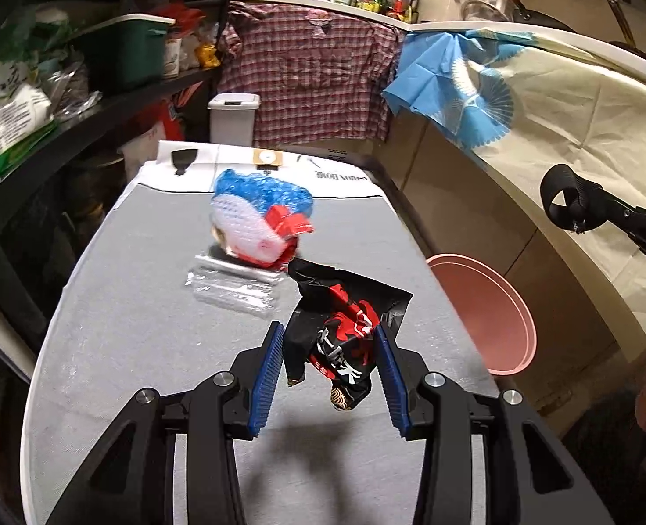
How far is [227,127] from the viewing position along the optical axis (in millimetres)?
886

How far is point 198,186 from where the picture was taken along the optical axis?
1.312 feet

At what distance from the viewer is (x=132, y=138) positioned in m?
0.464

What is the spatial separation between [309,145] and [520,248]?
1073mm

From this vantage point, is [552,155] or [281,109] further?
[281,109]

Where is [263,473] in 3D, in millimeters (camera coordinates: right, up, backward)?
(-44, -152, -148)

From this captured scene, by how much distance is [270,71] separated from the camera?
3.045 ft

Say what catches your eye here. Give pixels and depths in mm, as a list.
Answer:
- crumpled black-and-red snack wrapper (339, 339): 110 mm

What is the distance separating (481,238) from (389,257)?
0.425 m

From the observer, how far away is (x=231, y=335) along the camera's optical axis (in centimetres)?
23.2

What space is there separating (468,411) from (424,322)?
0.230m

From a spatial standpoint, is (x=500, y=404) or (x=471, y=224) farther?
(x=471, y=224)

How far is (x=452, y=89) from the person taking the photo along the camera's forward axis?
592 millimetres

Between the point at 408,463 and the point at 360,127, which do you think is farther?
the point at 360,127

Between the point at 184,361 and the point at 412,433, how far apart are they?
0.203 m

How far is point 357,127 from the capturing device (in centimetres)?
112.4

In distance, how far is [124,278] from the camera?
0.237m

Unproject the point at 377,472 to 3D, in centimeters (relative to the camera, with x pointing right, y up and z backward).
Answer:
(4.1, -16.4, -16.0)
